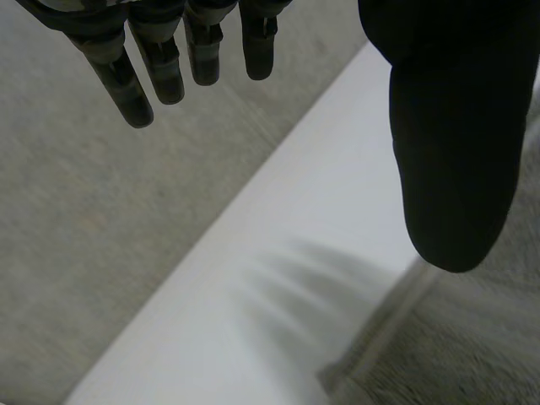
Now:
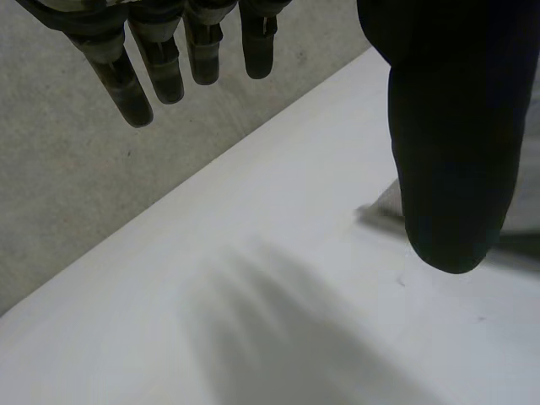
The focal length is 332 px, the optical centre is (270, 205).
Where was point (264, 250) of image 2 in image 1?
[371, 278]
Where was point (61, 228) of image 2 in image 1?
[107, 291]
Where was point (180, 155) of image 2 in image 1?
[215, 182]
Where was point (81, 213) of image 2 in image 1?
[124, 269]
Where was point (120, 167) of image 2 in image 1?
[154, 210]
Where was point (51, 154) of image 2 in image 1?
[79, 214]
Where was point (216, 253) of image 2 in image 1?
[302, 292]
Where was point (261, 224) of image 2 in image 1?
[349, 243]
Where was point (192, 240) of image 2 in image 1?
[263, 280]
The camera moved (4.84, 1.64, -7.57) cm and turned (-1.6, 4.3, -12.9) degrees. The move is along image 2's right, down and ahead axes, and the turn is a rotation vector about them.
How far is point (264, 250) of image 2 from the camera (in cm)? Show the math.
Same point in image 1: (371, 278)
Lens distortion: small
Corrected for the turn = (371, 278) rotated by (1.6, -4.3, 12.9) degrees = (327, 285)
Parallax in x = 327 − 264 = 63 px
Pixels from centre = 327 − 270 = 57 px
Depth = (focal length × move right − pixels from centre × move ahead) / parallax = (332 × 4.84 − 57 × (-7.57)) / 63 = (1606.88 − (-431.49)) / 63 = 2038.37 / 63 = 32.4 cm
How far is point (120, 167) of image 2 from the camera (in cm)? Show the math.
Same point in image 1: (154, 210)
Lens distortion: small
Corrected for the turn = (154, 210) rotated by (1.6, -4.3, 12.9) degrees = (128, 171)
Parallax in x = 128 − 120 = 8 px, too small to triangulate
Depth ≈ 59.4 cm
